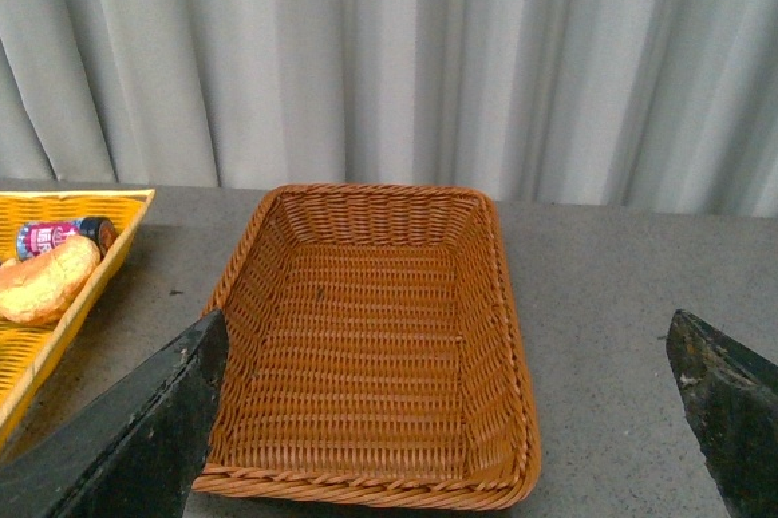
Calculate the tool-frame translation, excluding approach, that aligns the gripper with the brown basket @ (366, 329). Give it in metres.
It's 0.033 m to the left and 0.265 m down in the gripper's frame.

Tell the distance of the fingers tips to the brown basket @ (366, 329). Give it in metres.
The gap is 0.386 m.

